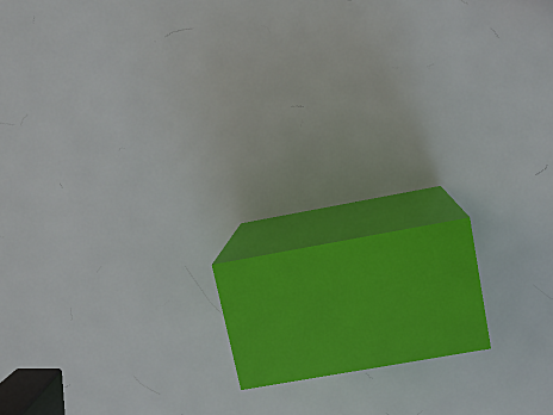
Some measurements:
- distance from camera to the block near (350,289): 26.1 centimeters
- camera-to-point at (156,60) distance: 32.9 centimeters
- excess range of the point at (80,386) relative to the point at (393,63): 4.8 centimeters
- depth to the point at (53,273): 35.6 centimeters
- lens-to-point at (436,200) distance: 29.4 centimeters
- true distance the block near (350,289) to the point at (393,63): 11.9 centimeters
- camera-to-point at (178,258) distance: 34.7 centimeters
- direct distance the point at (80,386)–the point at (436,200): 21.7 centimeters
